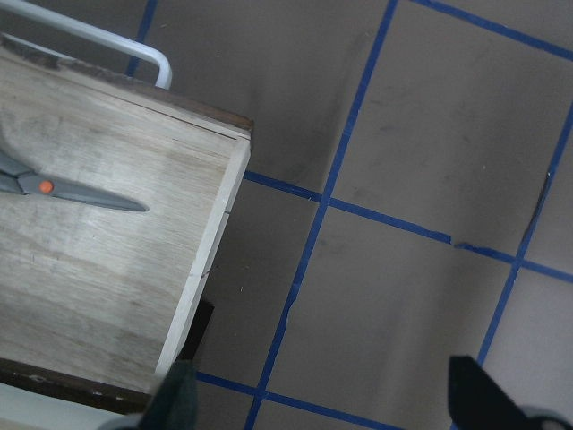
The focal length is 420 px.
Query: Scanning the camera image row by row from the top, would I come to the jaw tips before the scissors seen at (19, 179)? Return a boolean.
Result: False
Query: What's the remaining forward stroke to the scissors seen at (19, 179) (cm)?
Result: 18.1 cm
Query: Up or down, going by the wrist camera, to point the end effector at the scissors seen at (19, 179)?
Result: Up
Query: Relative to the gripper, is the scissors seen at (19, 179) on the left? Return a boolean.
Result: True
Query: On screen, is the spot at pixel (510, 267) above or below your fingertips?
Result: Above
